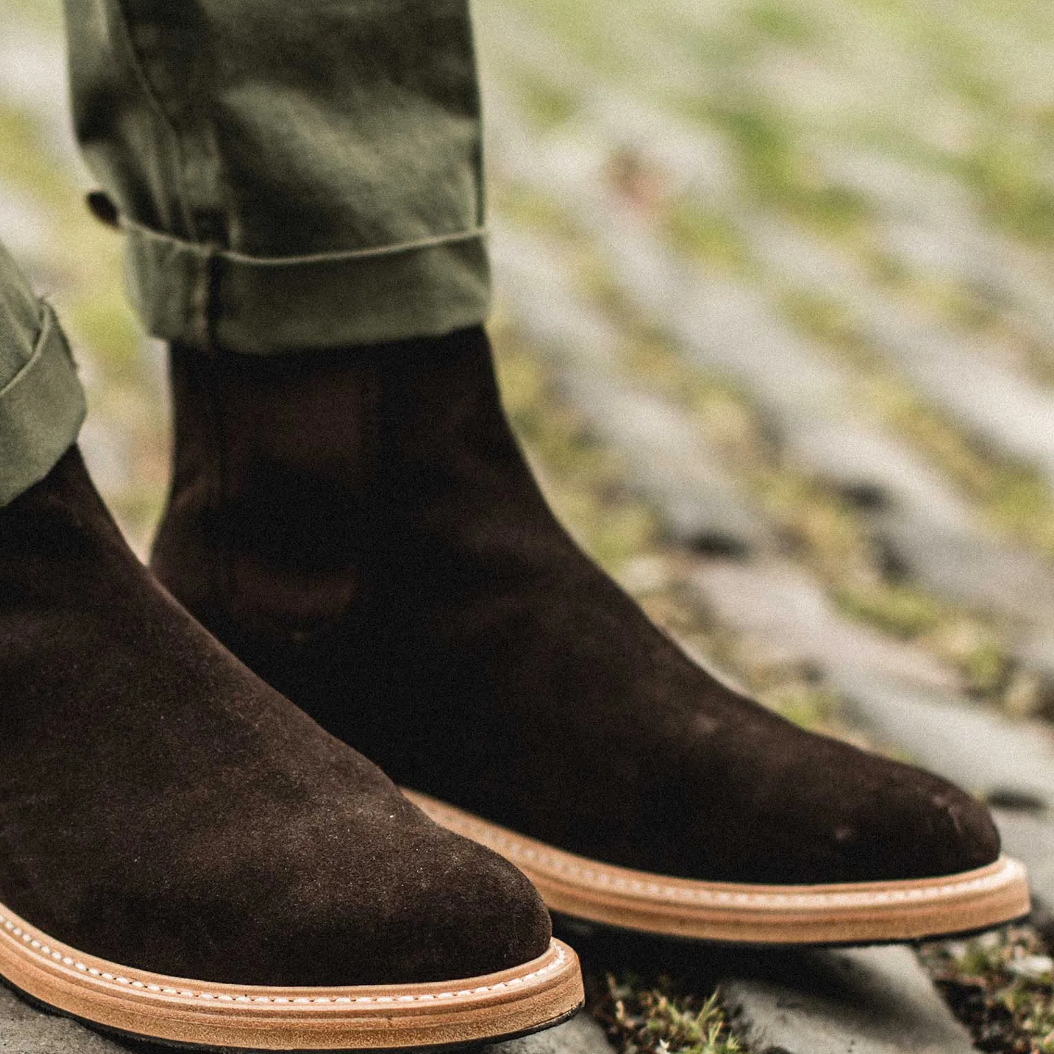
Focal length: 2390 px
* **the tan leather midsole at (137,990) distance from viewpoint:** 73.7 centimetres.
* **camera depth of the brown suede boot at (531,664):** 85.4 centimetres.
* **the brown suede boot at (531,664) measured width:** 10.4 centimetres.
* **max dimension of the brown suede boot at (531,664):** 33.9 centimetres.
